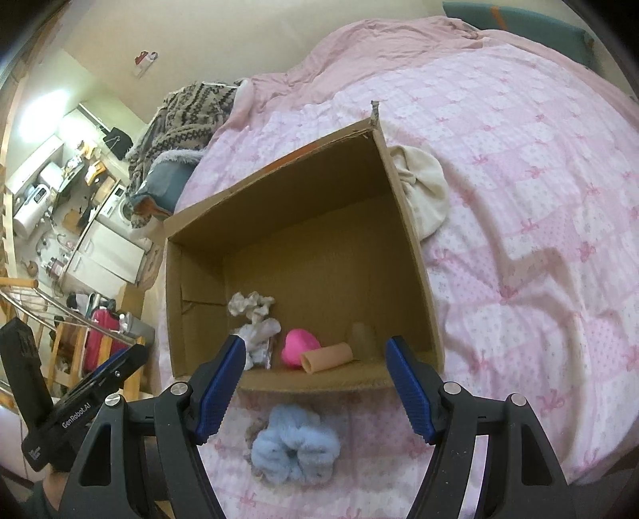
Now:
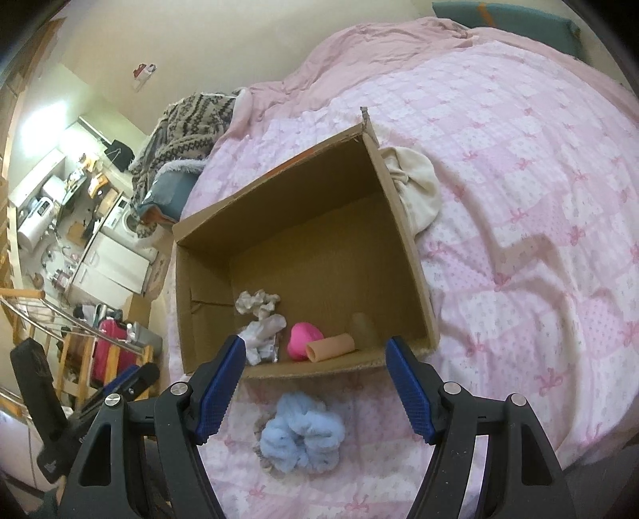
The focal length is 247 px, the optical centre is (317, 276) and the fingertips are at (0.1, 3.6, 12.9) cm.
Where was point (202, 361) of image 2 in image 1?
[200, 361]
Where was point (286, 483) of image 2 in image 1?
[278, 493]
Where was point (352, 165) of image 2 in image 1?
[360, 162]
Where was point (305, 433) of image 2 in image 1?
[298, 448]
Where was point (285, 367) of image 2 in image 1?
[278, 377]
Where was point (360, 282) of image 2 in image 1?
[362, 288]
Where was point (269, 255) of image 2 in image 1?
[266, 254]
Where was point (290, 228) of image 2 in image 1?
[289, 226]
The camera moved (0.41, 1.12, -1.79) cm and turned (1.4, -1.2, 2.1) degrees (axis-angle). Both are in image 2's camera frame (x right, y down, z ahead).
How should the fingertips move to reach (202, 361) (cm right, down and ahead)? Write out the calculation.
In image 1: (200, 361)
Lens distortion: too large to triangulate
Depth by eye ≈ 29.0 cm
Right of the camera ≈ -15.3 cm
Down from the camera ≈ 11.3 cm
Offset = (right, down, depth) - fingertips = (-15.3, 11.3, 29.0) - (0.1, 3.6, 12.9) = (-15.4, 7.7, 16.1) cm
Between the fingers? no
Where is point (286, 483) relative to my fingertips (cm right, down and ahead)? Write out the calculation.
In image 1: (278, 493)
Lens distortion: too large to triangulate
Depth by eye ≈ 20.2 cm
Right of the camera ≈ -3.4 cm
Down from the camera ≈ 23.2 cm
Offset = (right, down, depth) - fingertips = (-3.4, 23.2, 20.2) - (0.1, 3.6, 12.9) = (-3.5, 19.6, 7.3) cm
Between the fingers? no
